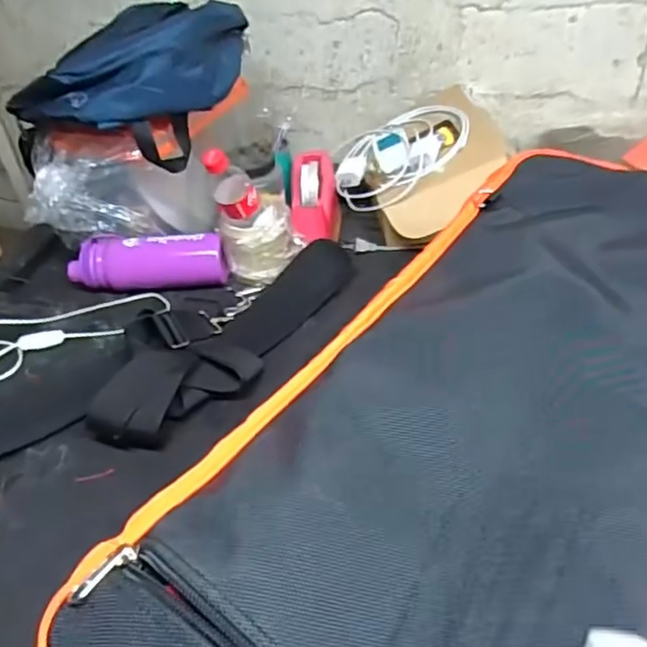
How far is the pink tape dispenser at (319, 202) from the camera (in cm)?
98.6
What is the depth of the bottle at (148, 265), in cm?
94.4
